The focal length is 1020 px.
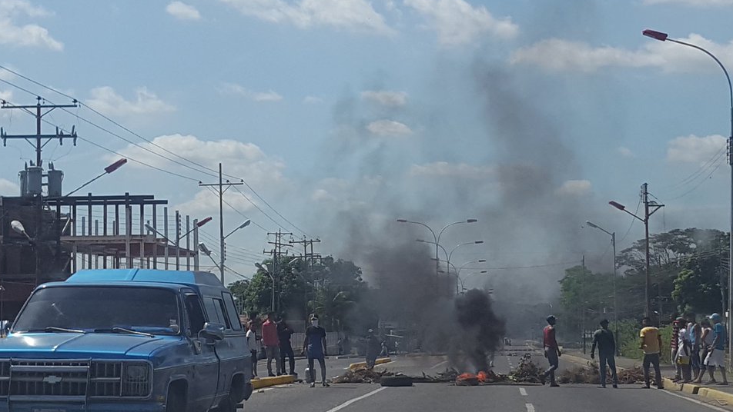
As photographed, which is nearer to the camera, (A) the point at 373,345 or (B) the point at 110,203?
(A) the point at 373,345

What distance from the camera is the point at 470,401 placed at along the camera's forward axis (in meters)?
21.3

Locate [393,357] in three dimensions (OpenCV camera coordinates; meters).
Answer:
(1.65, 9.40, 63.25)

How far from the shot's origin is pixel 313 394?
2403cm

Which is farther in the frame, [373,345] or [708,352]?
[373,345]

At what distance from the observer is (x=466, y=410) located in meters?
18.9

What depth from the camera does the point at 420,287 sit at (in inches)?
1845

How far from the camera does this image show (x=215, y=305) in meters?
13.6

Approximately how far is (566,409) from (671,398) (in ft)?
16.9

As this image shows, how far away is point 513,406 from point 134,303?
10118 mm

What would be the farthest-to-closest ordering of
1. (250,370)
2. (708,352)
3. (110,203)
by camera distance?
(110,203)
(708,352)
(250,370)

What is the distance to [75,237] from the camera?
198 feet

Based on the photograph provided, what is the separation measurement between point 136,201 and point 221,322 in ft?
155

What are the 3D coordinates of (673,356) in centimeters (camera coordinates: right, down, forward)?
(874, 429, 2882)

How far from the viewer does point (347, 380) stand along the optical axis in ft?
96.4

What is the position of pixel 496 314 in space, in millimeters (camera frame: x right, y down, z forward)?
(4296, 3607, 33624)

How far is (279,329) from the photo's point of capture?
2947 cm

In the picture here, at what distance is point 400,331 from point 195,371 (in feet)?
121

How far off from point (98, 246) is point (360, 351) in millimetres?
20816

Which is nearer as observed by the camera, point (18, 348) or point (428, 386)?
point (18, 348)

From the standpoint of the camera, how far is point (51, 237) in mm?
51596

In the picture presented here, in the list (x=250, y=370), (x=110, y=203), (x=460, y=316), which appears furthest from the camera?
(x=110, y=203)

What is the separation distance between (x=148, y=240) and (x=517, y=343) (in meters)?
26.7
